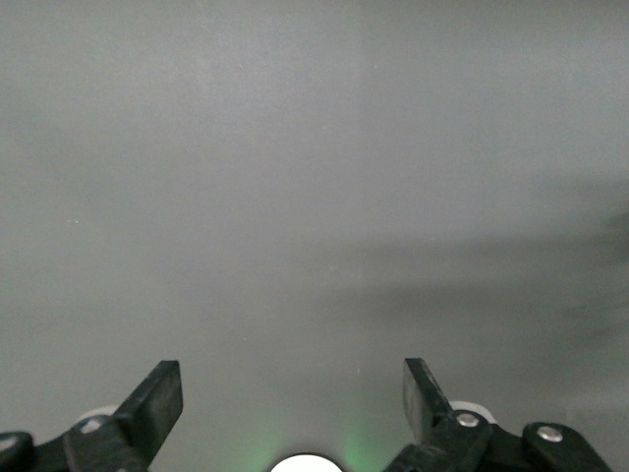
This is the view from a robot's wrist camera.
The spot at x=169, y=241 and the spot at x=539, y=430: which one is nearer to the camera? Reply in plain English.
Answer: Looks like the spot at x=539, y=430.
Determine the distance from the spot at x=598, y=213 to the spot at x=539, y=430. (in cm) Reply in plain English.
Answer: Estimated: 59 centimetres.
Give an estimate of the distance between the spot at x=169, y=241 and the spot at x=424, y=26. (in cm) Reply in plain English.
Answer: 47 centimetres or so.
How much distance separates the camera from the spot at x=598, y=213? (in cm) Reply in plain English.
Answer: I'd estimate 56 centimetres.
